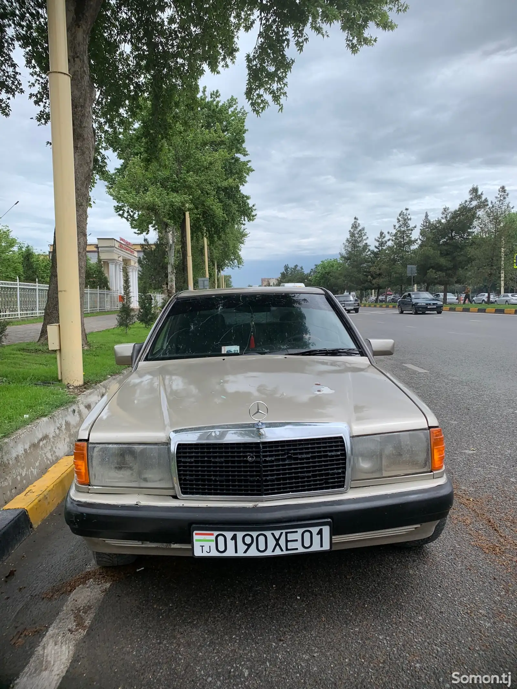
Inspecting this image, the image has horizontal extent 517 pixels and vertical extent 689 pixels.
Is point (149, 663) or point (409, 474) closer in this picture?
point (149, 663)

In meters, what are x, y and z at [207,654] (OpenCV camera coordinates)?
(-0.20, 1.22, 1.81)

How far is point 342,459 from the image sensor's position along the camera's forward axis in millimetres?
2031

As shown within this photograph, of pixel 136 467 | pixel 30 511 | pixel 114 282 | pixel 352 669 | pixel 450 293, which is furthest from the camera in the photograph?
pixel 450 293

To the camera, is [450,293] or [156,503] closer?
[156,503]

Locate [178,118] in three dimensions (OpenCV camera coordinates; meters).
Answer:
(-2.18, -6.13, 12.47)

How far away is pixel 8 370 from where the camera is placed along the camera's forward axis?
6230 mm

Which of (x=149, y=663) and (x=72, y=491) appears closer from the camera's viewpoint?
(x=149, y=663)

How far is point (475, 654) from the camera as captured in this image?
5.86 feet

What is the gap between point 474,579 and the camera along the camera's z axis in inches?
89.2

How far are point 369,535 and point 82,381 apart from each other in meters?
4.63

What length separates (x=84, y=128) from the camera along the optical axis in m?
7.93

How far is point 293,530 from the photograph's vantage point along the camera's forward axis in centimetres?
194

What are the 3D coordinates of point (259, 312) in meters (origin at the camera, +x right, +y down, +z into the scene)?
(0.01, -0.25, 3.51)

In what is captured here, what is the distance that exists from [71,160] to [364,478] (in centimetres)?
515

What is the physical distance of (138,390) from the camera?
2600mm

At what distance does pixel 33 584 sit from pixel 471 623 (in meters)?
2.09

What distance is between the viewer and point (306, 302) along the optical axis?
366 centimetres

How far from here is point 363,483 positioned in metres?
2.07

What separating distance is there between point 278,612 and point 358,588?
432 mm

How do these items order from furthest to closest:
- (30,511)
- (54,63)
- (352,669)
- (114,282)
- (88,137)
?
(114,282) > (88,137) > (54,63) > (30,511) > (352,669)

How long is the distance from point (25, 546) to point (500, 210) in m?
45.2

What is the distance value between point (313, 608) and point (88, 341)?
9718mm
